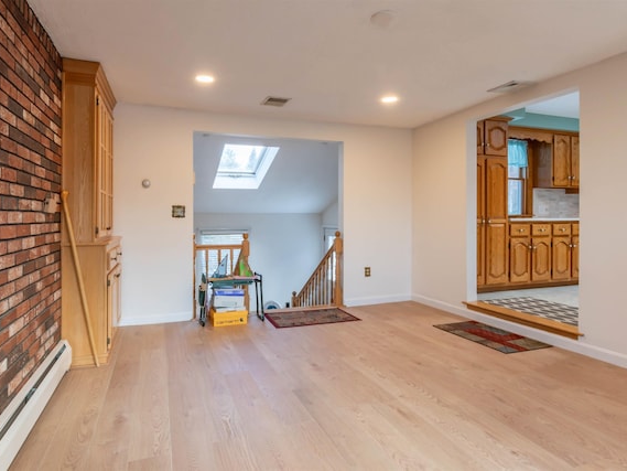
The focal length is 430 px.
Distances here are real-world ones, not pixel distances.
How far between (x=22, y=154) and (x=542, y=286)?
18.9ft

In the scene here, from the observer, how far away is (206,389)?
272cm

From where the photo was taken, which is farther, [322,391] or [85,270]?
[85,270]

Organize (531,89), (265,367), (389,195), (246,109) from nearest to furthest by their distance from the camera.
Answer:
1. (265,367)
2. (531,89)
3. (246,109)
4. (389,195)

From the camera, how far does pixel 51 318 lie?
2.84 meters

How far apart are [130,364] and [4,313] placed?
4.25 feet

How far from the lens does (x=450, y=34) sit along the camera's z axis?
8.99ft

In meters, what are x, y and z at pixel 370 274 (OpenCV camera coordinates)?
(0.72, 0.48, 5.38)

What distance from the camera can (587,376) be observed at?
2912 millimetres

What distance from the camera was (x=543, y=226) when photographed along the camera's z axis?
5.50m

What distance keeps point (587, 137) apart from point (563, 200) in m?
3.59

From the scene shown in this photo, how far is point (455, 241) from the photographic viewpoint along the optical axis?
481 centimetres

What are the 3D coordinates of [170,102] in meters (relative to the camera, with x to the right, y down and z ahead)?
(-1.40, -1.31, 4.23)

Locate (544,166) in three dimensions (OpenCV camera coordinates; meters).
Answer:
(3.24, -0.97, 5.98)

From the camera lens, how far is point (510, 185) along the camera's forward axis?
612 centimetres

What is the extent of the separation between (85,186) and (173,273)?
5.02 feet

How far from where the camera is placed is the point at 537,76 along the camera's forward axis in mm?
3526

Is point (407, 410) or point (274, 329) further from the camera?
point (274, 329)

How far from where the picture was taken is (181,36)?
276 centimetres

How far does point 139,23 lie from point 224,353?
2393 millimetres

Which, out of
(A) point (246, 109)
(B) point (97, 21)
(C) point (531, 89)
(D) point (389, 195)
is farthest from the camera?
(D) point (389, 195)

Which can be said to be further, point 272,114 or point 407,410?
point 272,114

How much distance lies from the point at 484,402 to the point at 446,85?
2616 millimetres
